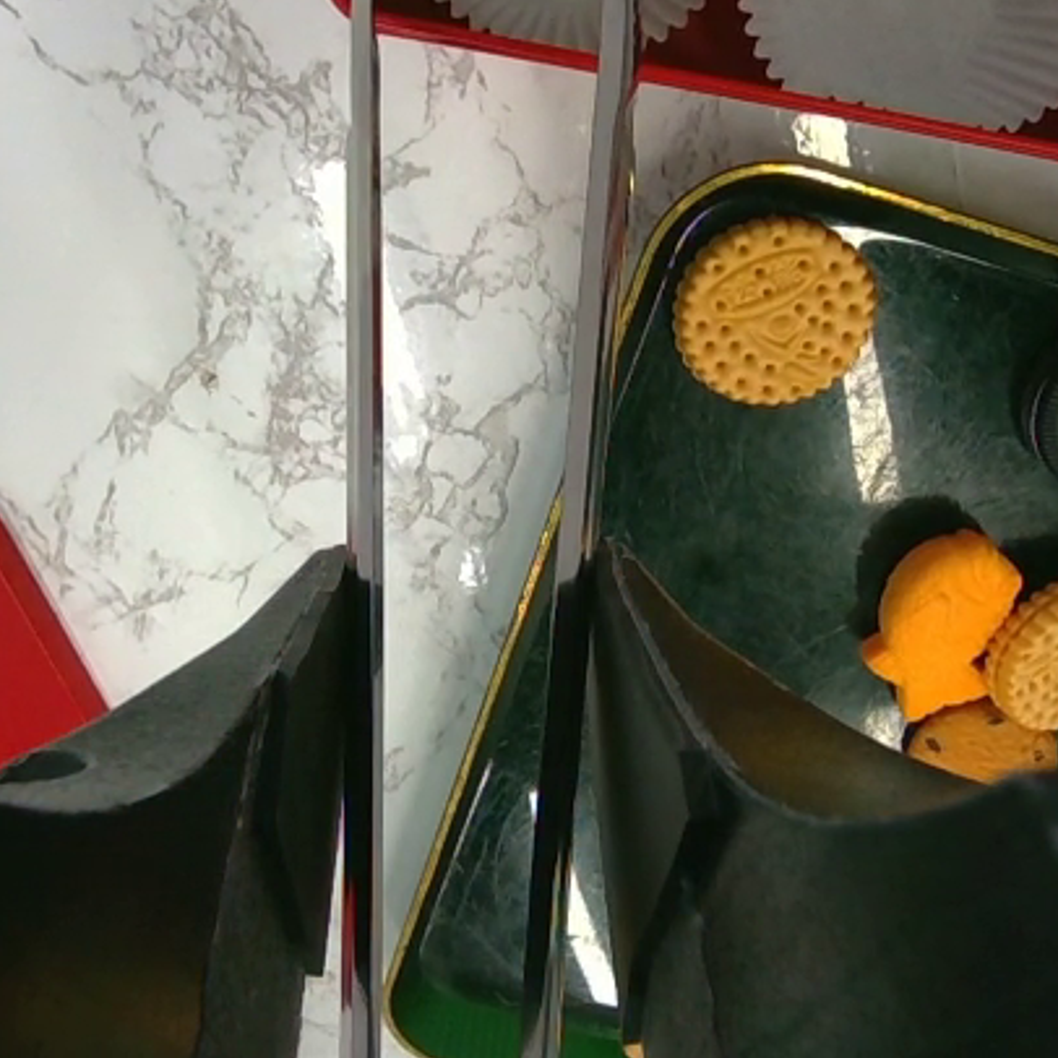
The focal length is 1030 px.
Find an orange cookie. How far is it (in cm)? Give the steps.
Pixel: (949, 592)
Edge pixels: (882, 606), (986, 640)
Size in the image = √((986 − 882)² + (640 − 606)²) = 109 px
Physical size ≈ 3.0 cm
Depth = focal length × physical size ÷ size in the image = 1030 × 3.0 ÷ 109 = 28.3 cm
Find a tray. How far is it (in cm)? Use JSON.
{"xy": [869, 467], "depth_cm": 27.6}
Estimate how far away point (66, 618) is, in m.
0.316
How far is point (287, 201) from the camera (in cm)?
26.4
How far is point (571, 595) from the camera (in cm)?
12.6
